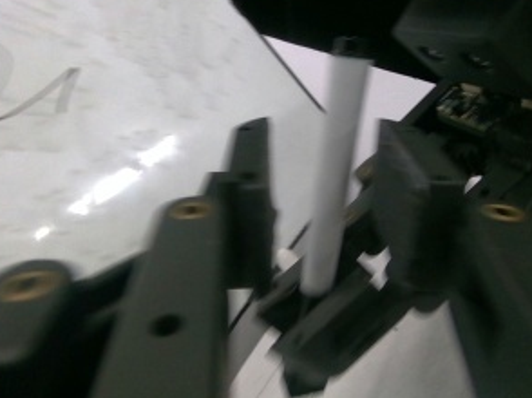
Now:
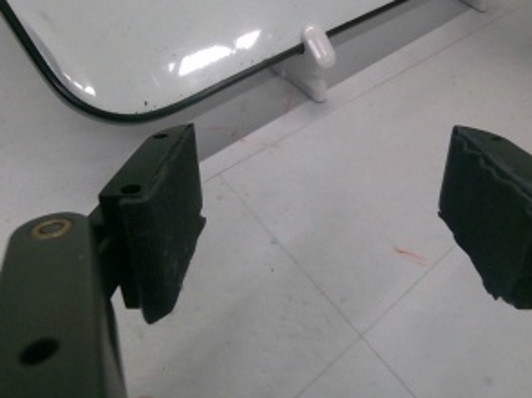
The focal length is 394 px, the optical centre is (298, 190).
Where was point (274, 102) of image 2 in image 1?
out of view
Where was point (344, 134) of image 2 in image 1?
out of view
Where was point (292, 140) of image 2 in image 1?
out of view
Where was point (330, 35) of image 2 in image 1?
out of view
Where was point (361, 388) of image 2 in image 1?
out of view
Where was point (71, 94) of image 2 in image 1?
out of view
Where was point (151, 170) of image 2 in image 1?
on the gripper
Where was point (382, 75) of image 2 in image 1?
out of view
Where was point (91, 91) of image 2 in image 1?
out of view
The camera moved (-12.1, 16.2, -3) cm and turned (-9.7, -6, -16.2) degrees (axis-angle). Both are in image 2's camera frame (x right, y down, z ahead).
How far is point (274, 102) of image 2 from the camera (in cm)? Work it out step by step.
Same point in image 1: out of view, so can't triangulate
Estimated depth: about 21.3 cm
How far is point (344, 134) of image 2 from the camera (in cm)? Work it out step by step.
Same point in image 1: out of view, so can't triangulate
Estimated depth: about 20.4 cm
